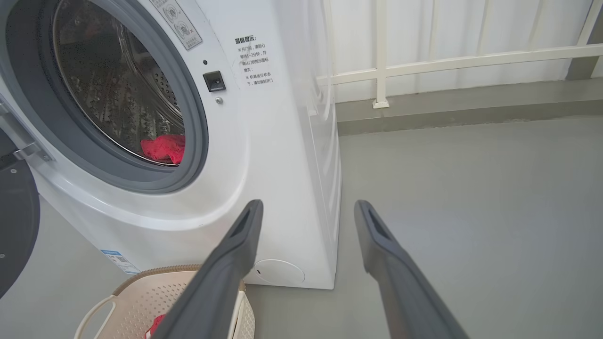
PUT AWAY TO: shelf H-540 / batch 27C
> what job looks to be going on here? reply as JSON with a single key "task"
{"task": "moving laundry between a washing machine and a basket"}
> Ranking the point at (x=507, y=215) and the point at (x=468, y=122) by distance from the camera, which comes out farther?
The point at (x=468, y=122)
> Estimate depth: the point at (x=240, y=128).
286 mm
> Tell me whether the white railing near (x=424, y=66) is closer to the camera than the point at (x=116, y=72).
Nope
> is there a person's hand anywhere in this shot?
No, there's no person's hand in view.
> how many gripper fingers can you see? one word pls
Two
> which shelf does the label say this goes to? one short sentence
It goes to shelf H-540.
